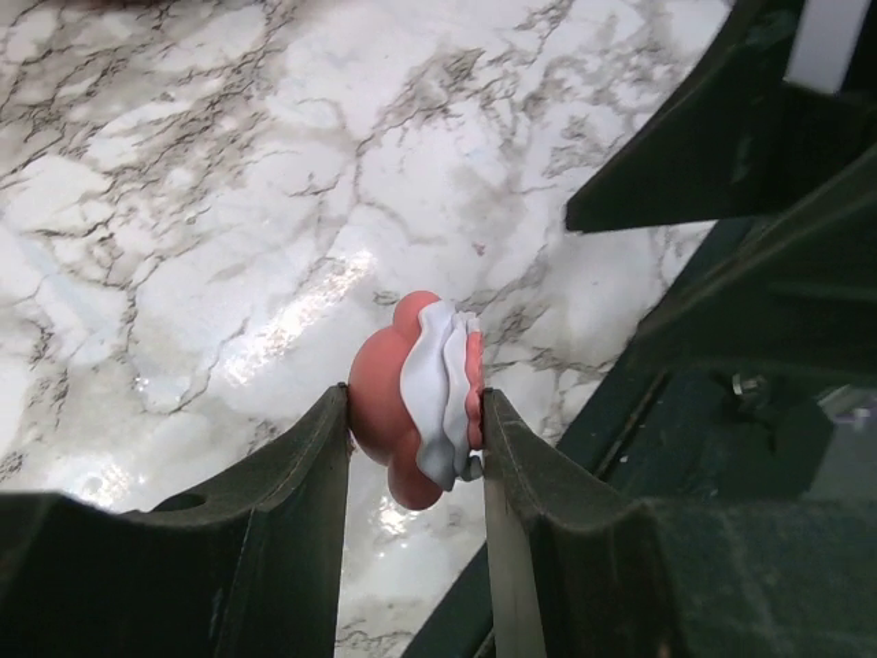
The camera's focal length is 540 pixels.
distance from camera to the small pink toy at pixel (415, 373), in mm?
127 mm
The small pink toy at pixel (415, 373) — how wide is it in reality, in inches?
1.3 in
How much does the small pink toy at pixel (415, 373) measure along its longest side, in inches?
2.2 in
